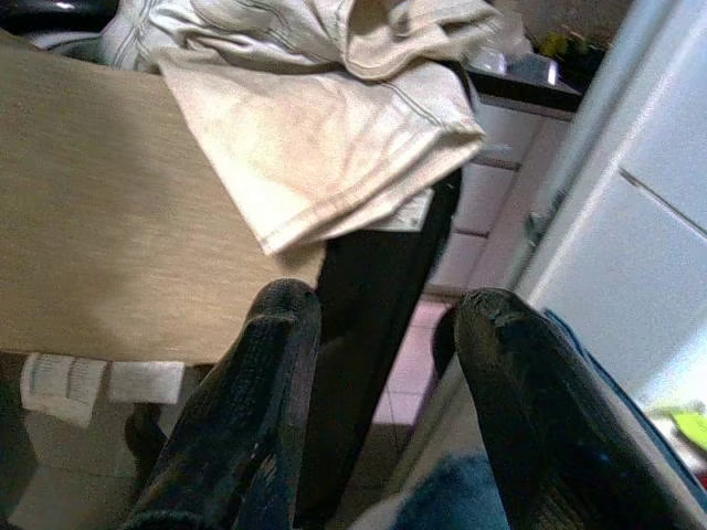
So how far away from us is the surface at (260, 119) in this picture, in centimeters? 32.5 centimetres
What distance is the surface at (93, 400) from the camera at, in centimeters? 43.4 centimetres
Depth comparison between the surface at (277, 240) and the surface at (138, 293): which is farther? the surface at (138, 293)
The surface at (620, 65) is how far from the surface at (277, 240), in centimeters? 26.3 centimetres
Checking: how far is the surface at (382, 372) from my camera right now, in centimeters? 53.3 centimetres
What is the Euclidean distance between the surface at (138, 293) and the surface at (260, 119), in centimeters? 19.7 centimetres
Estimate the real-world distance between the surface at (139, 277) and the surface at (382, 372). (in centimeters) 28.9 centimetres
